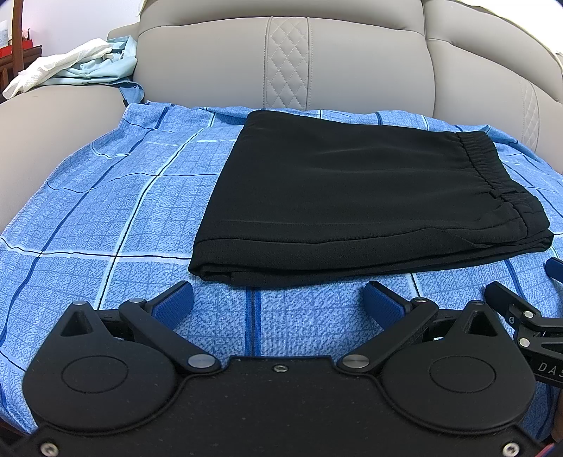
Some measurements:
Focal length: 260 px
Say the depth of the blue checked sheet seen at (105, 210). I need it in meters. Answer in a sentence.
Its depth is about 0.210 meters.

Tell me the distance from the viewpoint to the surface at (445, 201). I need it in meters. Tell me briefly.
0.192 meters or so.

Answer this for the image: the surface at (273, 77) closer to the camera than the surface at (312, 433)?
No.

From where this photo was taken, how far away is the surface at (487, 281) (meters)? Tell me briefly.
Close to 0.148 meters.

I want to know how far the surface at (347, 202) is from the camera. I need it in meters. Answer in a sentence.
That's 0.196 meters.

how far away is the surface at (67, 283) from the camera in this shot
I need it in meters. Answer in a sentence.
The depth is 0.144 meters.

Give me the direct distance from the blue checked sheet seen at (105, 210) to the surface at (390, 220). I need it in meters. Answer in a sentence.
It comes to 0.247 meters.

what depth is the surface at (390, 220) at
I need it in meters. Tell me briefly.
Looks like 0.169 meters.

